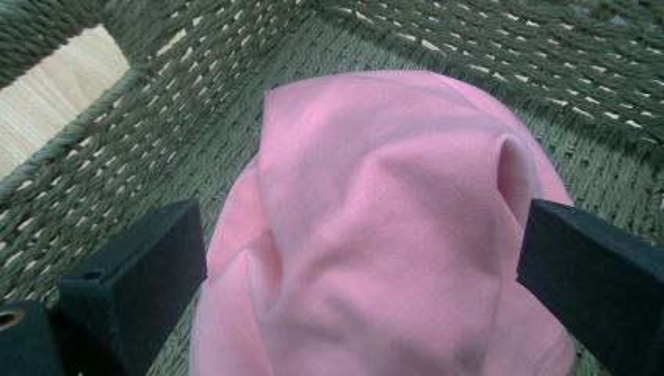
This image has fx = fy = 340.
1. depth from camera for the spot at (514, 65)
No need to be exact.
21 centimeters
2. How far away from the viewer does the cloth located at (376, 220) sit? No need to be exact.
11 centimeters
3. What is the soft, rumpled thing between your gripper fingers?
A pink cloth.
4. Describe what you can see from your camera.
A crumpled pink cloth lies inside a dark green woven basket. My dark gripper fingers show at the left and right edges, and a patch of light wood-look surface is visible at the upper left.
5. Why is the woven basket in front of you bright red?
The woven basket isn't bright red; it is a dark grayish green.
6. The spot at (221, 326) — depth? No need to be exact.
14 centimeters
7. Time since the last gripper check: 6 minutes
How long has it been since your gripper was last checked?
It has been 6 minutes since my gripper was last checked.
